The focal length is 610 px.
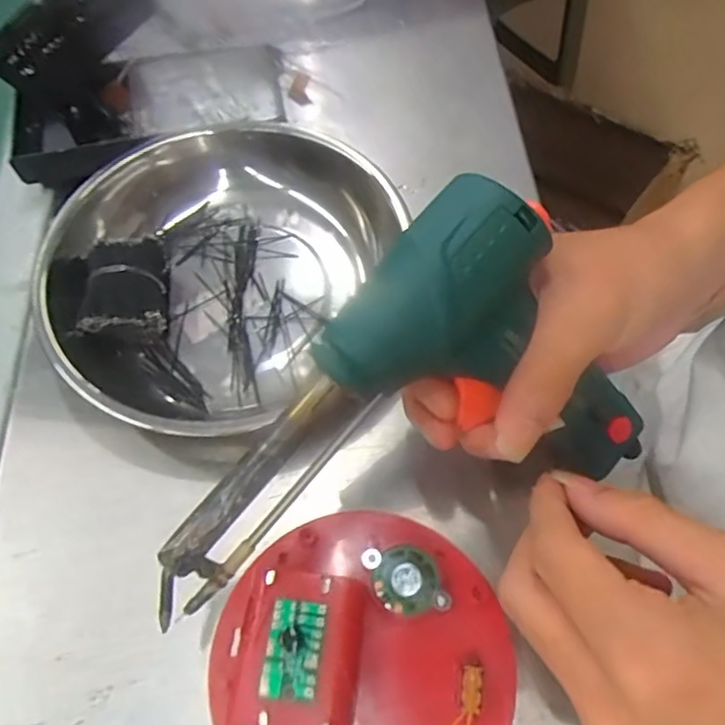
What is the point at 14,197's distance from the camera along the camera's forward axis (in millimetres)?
380

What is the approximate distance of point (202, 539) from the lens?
8.07 inches

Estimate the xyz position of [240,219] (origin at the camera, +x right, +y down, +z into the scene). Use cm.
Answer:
(-7.4, -8.6, 37.0)

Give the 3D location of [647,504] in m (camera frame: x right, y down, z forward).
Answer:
(0.097, 0.048, 0.207)

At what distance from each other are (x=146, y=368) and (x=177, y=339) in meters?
0.023

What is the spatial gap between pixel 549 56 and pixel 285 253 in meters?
1.064

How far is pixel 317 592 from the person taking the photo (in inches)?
9.91

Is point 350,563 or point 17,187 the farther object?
point 17,187

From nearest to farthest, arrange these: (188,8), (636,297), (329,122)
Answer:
(636,297), (329,122), (188,8)

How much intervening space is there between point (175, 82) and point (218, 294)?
0.159 m

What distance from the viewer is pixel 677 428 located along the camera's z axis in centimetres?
33.7

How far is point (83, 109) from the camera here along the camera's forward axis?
366 millimetres

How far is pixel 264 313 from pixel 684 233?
0.677ft

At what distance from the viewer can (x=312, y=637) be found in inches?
9.52

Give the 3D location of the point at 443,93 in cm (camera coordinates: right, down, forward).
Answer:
(5.8, -19.1, 43.3)

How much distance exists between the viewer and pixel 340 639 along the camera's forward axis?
245 millimetres

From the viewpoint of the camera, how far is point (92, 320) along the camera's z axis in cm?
30.4

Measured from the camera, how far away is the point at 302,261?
35.2 centimetres

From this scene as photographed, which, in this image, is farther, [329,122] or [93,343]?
[329,122]

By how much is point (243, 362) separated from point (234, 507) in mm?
128

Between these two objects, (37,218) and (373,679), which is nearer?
(373,679)

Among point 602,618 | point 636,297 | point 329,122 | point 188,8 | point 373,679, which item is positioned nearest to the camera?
point 602,618

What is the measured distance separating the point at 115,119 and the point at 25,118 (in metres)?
0.058
